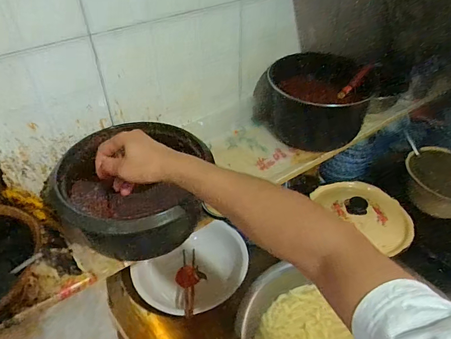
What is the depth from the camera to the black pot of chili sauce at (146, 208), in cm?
63.1
